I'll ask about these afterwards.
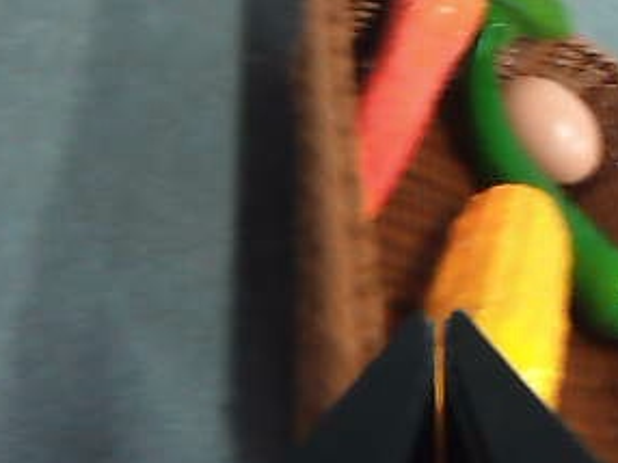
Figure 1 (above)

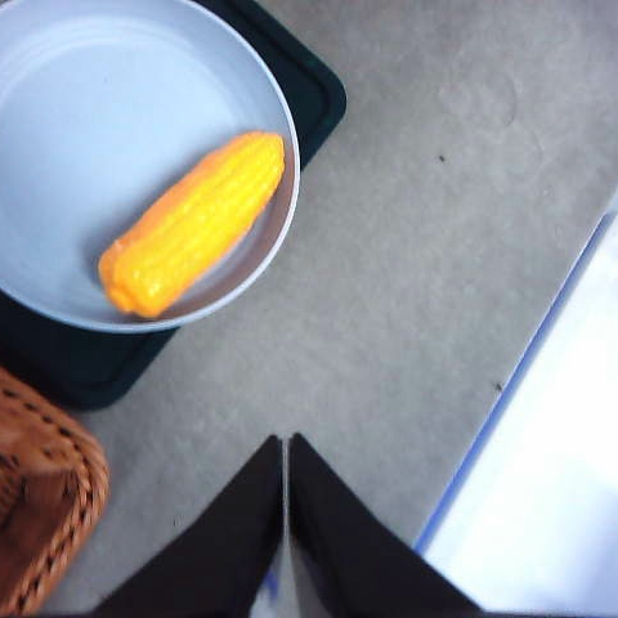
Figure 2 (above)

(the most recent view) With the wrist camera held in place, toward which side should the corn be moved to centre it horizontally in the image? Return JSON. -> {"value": "right"}
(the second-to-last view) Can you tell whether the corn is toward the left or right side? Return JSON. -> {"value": "right"}
